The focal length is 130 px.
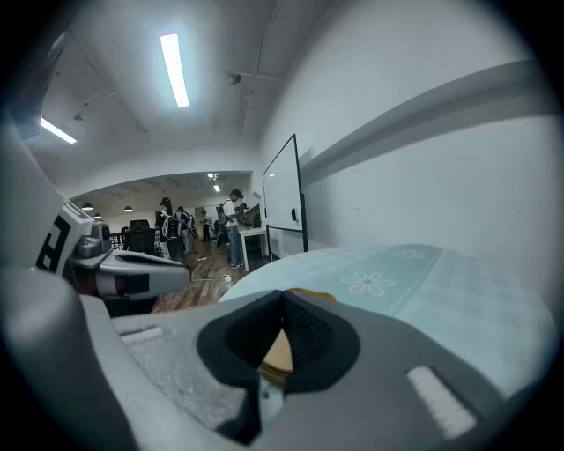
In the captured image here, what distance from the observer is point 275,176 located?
1667 mm

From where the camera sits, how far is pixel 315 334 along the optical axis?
6.1cm

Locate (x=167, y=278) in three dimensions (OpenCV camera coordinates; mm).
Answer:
(-122, 57, 109)

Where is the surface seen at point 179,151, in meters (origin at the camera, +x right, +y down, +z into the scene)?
(-2.486, -1.761, 2.463)

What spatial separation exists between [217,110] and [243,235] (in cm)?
275.5

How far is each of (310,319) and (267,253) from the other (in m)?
3.23

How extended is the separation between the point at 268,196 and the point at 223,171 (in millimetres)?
1697

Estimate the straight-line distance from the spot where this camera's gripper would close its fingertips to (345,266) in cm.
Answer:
50.1

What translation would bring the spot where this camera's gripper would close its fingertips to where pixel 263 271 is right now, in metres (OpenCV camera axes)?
(-0.078, 0.153, 0.454)

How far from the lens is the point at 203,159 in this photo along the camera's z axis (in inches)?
105.96

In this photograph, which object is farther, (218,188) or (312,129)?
(218,188)

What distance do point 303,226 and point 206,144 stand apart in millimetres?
3224

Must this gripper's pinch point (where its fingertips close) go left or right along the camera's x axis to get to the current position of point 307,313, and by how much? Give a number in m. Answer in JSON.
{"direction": "right", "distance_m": 0.022}

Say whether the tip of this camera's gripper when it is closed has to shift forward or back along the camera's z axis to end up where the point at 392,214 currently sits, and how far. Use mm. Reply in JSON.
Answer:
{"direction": "forward", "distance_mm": 594}

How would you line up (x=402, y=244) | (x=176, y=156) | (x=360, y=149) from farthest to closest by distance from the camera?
(x=176, y=156) > (x=360, y=149) > (x=402, y=244)

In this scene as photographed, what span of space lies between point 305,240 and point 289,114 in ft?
5.35

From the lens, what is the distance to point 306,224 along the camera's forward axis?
1145 mm

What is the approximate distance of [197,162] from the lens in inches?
104.41

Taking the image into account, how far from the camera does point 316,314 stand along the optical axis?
0.07 metres

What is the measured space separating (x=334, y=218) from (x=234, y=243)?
215.2 centimetres

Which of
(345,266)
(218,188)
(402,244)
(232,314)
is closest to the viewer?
(232,314)

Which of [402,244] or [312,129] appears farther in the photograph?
[312,129]

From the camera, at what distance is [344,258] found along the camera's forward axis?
0.61 metres

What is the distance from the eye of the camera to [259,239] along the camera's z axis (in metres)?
3.39

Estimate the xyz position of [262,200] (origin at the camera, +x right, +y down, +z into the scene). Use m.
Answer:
(-0.515, -0.589, 3.180)

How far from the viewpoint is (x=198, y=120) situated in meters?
2.34

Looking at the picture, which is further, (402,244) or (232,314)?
(402,244)
